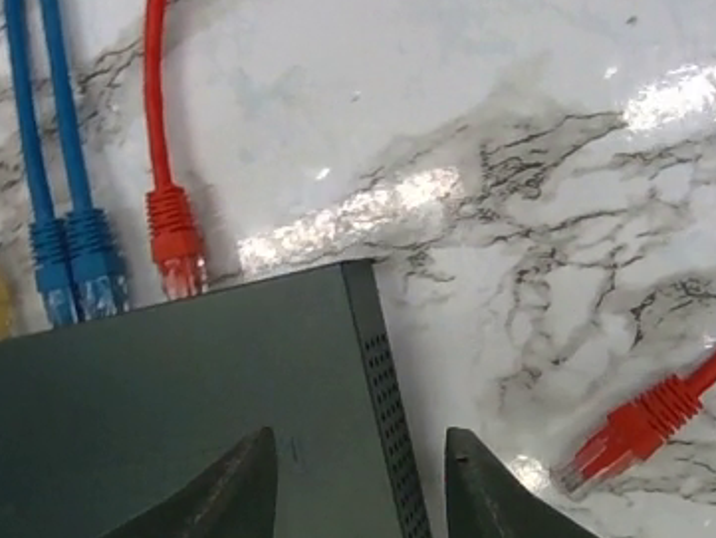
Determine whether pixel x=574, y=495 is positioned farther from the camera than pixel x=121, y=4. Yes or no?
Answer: no
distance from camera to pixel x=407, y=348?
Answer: 9.0 inches
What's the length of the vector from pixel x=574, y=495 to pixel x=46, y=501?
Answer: 6.4 inches
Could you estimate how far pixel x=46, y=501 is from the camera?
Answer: 9.6 inches
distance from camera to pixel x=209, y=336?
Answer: 8.7 inches
